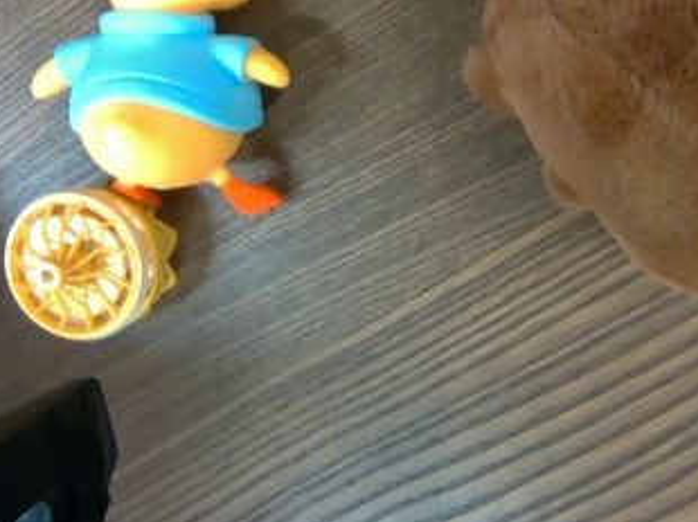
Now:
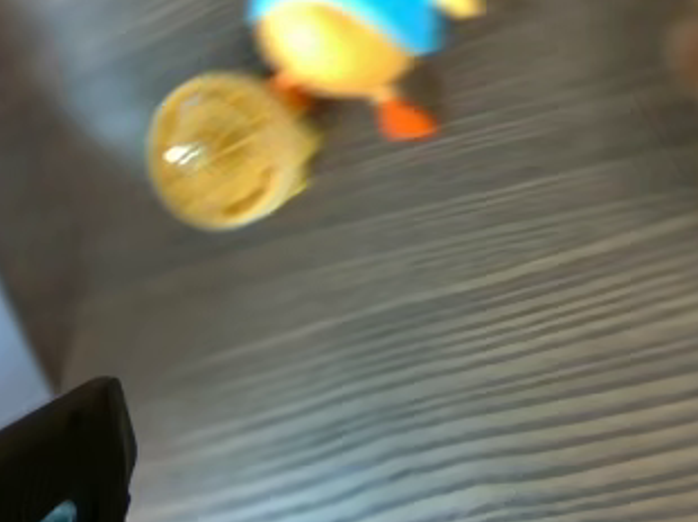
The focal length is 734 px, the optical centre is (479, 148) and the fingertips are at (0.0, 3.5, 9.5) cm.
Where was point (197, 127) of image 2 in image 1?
[46, 247]
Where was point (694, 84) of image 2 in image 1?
[499, 105]
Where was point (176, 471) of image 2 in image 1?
out of view
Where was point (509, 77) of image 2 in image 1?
[345, 131]
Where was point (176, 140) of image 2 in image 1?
[31, 264]
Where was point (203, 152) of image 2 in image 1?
[58, 269]
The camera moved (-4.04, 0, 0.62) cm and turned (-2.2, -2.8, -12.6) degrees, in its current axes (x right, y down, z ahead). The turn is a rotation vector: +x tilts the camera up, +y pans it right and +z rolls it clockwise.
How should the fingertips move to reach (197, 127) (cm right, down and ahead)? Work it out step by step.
Same point in image 1: (46, 247)
Lens distortion: small
With the camera's turn undone = (46, 247) rotated by (2.2, 2.8, 12.6) degrees = (86, 126)
Parallax in x = 86 − 197 = -111 px
Pixels from centre = 86 − 479 = -393 px
Depth = (focal length × move right − pixels from centre × move ahead) ÷ parallax = (734 × (-4.04) − (-393) × 0.62) ÷ (-111) = (-2965.36 − (-243.66)) ÷ (-111) = -2721.7 ÷ (-111) = 24.5 cm
Right of the camera = (x − centre x) × depth ÷ focal length = (197 − 479) × 24.5 ÷ 734 = -9.4 cm
Down from the camera = (y − centre y) × depth ÷ focal length = (127 − 148) × 24.5 ÷ 734 = -0.7 cm
Offset = (right, down, depth) − fingertips = (-9.4, -0.7, 24.5) − (0.0, 3.5, 9.5) = (-9.4, -4.2, 15.0) cm
If I closed now, would that point be between the fingertips? no
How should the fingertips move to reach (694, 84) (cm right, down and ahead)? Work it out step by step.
Same point in image 1: (499, 105)
Lens distortion: small
With the camera's turn undone = (499, 105) rotated by (2.2, 2.8, 12.6) degrees = (547, 86)
Parallax in x = 547 − 694 = -147 px
Pixels from centre = 547 − 479 = 68 px
Depth = (focal length × move right − pixels from centre × move ahead) ÷ parallax = (734 × (-4.04) − 68 × 0.62) ÷ (-147) = (-2965.36 − 42.16) ÷ (-147) = -3007.52 ÷ (-147) = 20.5 cm
Right of the camera = (x − centre x) × depth ÷ focal length = (694 − 479) × 20.5 ÷ 734 = 6.0 cm
Down from the camera = (y − centre y) × depth ÷ focal length = (84 − 148) × 20.5 ÷ 734 = -1.8 cm
Offset = (right, down, depth) − fingertips = (6.0, -1.8, 20.5) − (0.0, 3.5, 9.5) = (6.0, -5.3, 11.0) cm
If I closed now, would that point be between the fingertips? no
